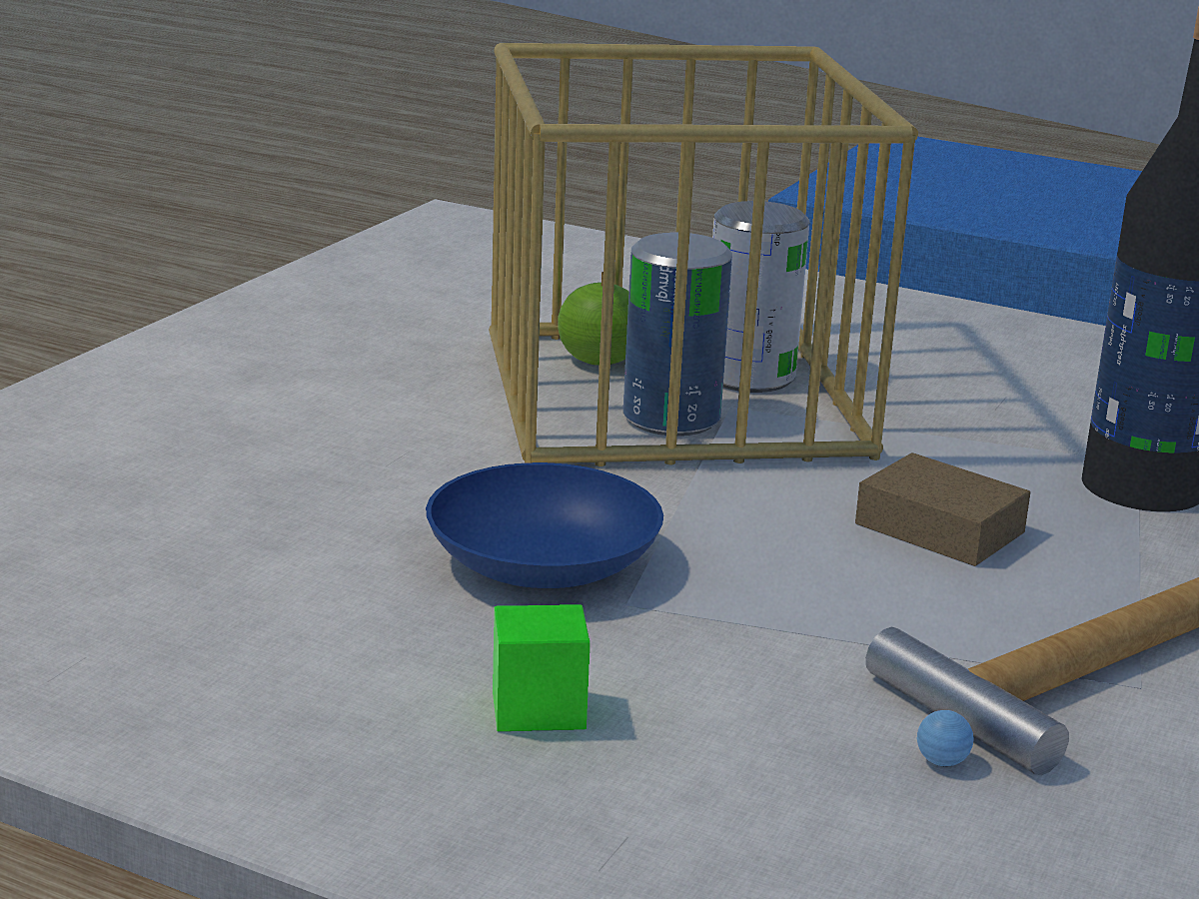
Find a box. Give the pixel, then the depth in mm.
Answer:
(942, 508), 1081 mm

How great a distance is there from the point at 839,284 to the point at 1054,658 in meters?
0.651

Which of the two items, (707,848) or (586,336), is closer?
(707,848)

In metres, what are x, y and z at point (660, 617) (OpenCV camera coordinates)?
(0.033, 0.091, 1.008)

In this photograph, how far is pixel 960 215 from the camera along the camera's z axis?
111.34 inches

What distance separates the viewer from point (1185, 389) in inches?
44.31

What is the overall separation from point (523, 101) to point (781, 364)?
0.921ft

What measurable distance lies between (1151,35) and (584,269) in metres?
3.407

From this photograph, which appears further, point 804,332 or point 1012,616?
point 804,332

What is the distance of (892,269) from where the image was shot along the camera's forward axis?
1.162m

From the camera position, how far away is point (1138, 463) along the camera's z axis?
3.771ft

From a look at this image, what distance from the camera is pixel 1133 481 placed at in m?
1.155

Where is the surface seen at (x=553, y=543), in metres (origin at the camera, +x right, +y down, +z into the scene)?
(-0.027, 0.054, 1.074)

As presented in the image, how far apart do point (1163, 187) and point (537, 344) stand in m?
0.382

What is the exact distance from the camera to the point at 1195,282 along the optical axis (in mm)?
1098

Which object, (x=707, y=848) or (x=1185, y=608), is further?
(x=1185, y=608)

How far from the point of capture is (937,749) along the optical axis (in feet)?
2.863

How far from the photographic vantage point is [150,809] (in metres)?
0.828
